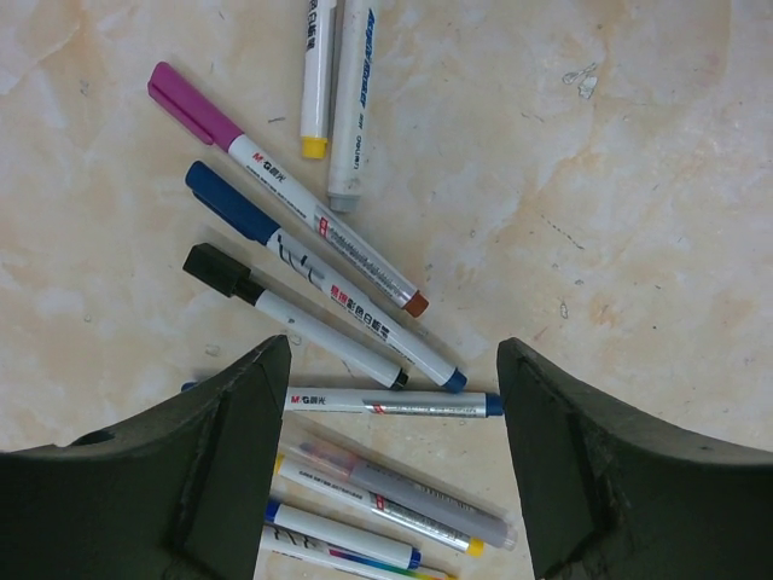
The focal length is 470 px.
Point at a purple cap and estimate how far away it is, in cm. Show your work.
Location: (191, 108)
Endpoints: (152, 73), (231, 143)
Apparent span = sqrt((231 - 152)^2 + (143 - 73)^2) = 106 px
Real span: about 3.9 cm
Depth = focal length * real span / apparent span = 470 * 3.9 / 106 = 17.3 cm
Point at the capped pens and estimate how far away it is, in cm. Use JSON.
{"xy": [352, 296], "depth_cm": 19.1}
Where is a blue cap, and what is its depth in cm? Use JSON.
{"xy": [231, 203], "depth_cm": 18.8}
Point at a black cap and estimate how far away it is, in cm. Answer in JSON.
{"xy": [219, 270], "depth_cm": 19.2}
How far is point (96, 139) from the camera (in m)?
0.20
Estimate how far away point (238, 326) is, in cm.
21.1
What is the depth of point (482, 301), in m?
0.20
